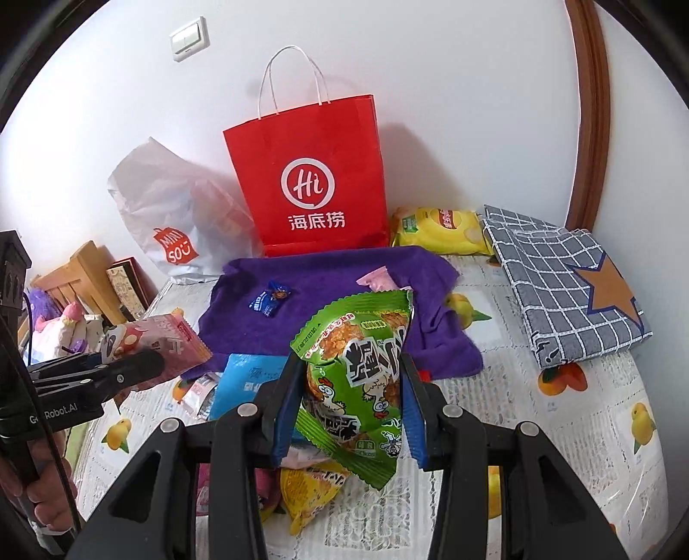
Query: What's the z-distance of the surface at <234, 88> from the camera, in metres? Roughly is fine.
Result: Approx. 0.36 m
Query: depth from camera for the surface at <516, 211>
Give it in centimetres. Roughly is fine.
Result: Approx. 48 cm
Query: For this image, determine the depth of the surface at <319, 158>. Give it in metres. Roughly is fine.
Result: Approx. 0.34 m
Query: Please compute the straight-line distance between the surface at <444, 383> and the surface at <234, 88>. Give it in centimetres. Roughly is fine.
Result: Approx. 60 cm
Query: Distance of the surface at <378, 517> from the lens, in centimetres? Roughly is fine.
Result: Approx. 18 cm
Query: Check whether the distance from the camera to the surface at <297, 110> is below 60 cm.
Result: Yes
